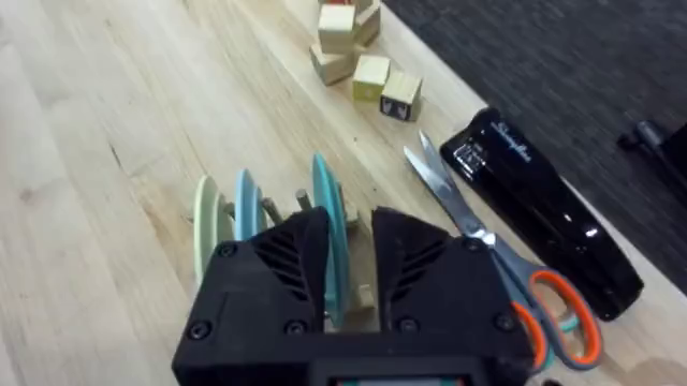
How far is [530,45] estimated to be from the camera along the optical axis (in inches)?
58.65

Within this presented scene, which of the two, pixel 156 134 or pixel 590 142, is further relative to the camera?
pixel 590 142

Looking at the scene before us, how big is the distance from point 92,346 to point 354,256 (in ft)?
0.709

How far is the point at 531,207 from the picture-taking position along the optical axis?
29.5 cm

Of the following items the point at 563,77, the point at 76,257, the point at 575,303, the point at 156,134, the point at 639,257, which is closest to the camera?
the point at 575,303

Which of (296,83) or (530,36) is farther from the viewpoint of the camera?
(530,36)

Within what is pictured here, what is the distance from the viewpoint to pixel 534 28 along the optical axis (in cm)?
152.1

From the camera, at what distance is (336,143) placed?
0.366m

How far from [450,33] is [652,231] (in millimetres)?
966

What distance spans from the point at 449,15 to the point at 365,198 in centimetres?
146.7

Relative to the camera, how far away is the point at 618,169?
1.270 m

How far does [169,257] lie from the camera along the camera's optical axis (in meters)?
0.331

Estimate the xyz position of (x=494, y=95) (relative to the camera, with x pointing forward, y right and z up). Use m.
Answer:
(1.411, 0.525, 0.329)

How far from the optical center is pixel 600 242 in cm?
26.8

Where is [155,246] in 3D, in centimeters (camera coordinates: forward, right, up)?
(33.6, -16.5, -5.0)

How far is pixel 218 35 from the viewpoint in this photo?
1.401ft

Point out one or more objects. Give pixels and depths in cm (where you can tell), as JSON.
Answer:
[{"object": "pale blue plate", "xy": [248, 209]}, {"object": "cyan-blue plate", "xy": [324, 198]}, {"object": "black stapler", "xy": [547, 209], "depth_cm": 28.3}]

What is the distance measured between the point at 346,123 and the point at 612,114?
135.5 centimetres
